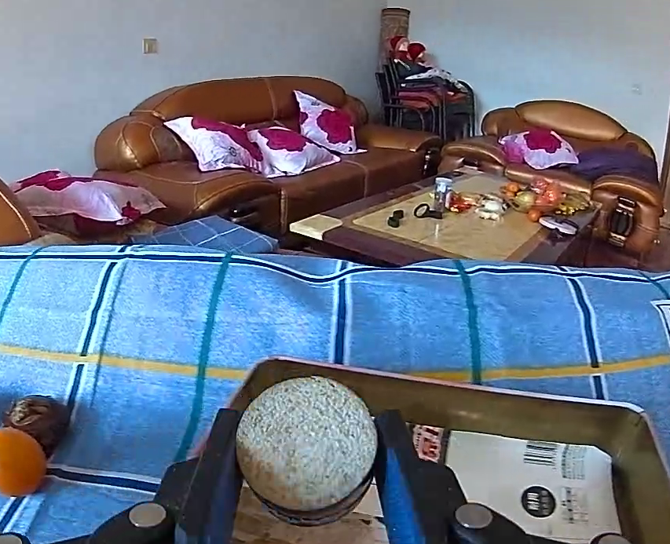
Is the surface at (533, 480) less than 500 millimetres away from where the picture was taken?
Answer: Yes.
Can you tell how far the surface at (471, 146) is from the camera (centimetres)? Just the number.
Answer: 319.5
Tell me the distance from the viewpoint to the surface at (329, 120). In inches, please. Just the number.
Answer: 117.4
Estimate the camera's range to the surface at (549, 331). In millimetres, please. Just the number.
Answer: 273
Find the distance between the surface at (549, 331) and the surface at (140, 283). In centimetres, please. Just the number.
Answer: 25.9
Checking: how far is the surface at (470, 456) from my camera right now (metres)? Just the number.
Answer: 0.227
